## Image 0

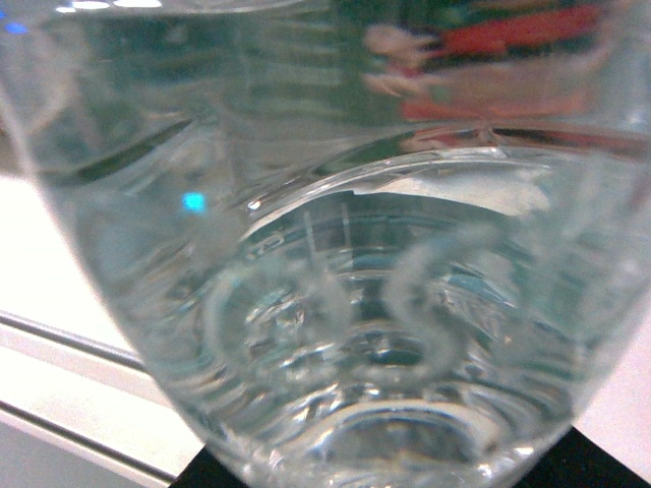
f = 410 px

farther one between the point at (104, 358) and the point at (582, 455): the point at (104, 358)
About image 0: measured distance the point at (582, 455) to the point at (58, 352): 280 millimeters
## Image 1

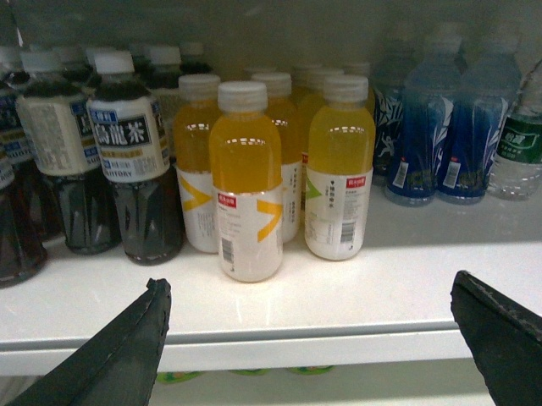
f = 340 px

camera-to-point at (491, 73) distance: 422 millimeters
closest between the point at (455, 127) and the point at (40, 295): the point at (40, 295)
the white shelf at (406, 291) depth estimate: 341 millimeters
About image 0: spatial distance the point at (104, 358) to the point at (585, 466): 247 millimeters
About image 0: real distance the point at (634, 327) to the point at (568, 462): 167 millimeters
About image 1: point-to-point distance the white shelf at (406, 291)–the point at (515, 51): 333 millimeters
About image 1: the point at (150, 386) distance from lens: 86 millimeters
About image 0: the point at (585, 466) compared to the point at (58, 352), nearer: the point at (585, 466)
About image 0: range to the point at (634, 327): 191 millimeters
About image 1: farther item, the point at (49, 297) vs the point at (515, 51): the point at (515, 51)
